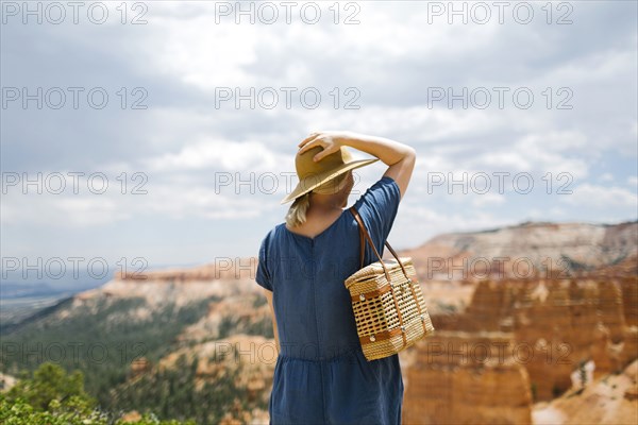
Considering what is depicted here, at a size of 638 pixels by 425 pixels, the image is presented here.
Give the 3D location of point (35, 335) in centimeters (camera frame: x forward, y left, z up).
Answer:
(2919, 1472, -638)

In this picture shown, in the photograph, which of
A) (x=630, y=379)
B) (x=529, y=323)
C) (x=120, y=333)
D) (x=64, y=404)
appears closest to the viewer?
(x=64, y=404)

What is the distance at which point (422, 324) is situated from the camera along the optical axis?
5.87 feet

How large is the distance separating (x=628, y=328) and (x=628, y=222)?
22979 millimetres

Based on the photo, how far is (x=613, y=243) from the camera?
156 ft

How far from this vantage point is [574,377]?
23719mm

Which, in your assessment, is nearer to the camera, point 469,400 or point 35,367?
point 469,400

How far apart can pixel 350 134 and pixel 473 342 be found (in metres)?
17.6

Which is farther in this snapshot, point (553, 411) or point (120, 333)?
point (120, 333)

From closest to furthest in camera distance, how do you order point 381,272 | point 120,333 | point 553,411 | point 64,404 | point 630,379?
1. point 381,272
2. point 64,404
3. point 630,379
4. point 553,411
5. point 120,333

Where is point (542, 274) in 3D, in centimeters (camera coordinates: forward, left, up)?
(3947, -1573, -437)

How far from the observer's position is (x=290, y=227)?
1835 millimetres

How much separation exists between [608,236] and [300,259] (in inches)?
2208

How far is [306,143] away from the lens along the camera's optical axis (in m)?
1.82

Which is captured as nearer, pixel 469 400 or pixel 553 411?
pixel 469 400

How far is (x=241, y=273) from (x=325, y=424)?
58.6 m

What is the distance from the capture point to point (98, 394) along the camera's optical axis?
25.2m

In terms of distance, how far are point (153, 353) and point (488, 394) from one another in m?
24.0

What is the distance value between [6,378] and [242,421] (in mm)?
9325

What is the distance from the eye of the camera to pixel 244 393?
27.4 m

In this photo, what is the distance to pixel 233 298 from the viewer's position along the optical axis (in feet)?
171

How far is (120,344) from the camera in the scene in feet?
106

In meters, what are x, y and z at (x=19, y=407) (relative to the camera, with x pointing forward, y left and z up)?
(3.67, 1.95, -1.27)
